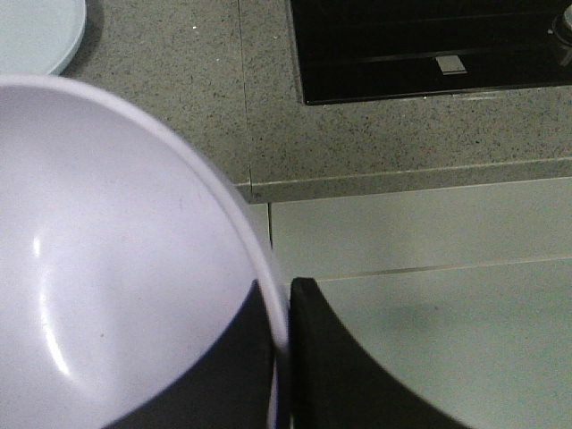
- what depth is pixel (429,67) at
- 49.5 cm.
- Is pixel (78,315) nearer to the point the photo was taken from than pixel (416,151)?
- Yep.
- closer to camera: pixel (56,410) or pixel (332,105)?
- Pixel (56,410).
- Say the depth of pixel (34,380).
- 15.6 cm.
